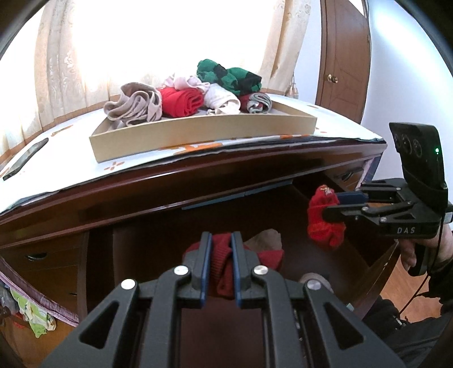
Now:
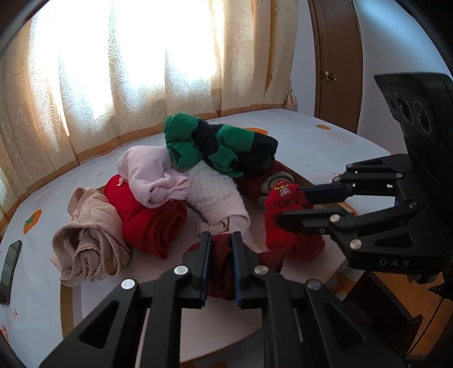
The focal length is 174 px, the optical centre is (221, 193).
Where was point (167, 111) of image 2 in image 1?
hidden
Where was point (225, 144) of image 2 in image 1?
[231, 72]
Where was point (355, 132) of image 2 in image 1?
hidden
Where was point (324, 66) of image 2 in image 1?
[328, 69]
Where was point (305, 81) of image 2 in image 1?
[308, 78]
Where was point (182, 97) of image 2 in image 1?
hidden
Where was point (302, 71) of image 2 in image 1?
[306, 69]
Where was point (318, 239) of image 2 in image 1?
moved
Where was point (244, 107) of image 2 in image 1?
hidden
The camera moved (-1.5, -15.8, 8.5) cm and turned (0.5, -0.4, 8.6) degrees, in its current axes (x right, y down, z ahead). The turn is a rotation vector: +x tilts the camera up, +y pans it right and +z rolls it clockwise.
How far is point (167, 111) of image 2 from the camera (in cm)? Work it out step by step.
In image 1: hidden, so can't triangulate
Estimated depth ≈ 42.7 cm
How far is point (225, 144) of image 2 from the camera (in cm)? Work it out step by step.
In image 1: (231, 72)
Lens distortion: too large to triangulate
Estimated depth ≈ 16.2 cm
